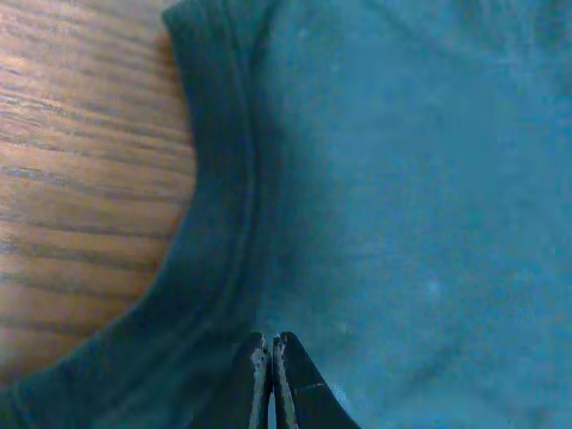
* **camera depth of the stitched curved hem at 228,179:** 13.1cm
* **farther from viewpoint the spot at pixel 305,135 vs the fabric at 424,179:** the fabric at 424,179
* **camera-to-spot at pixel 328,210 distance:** 14.4cm
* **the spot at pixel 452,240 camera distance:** 17.1cm
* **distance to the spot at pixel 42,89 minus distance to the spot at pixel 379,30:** -5.1cm
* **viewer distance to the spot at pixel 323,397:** 6.3cm
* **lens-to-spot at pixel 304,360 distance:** 7.6cm
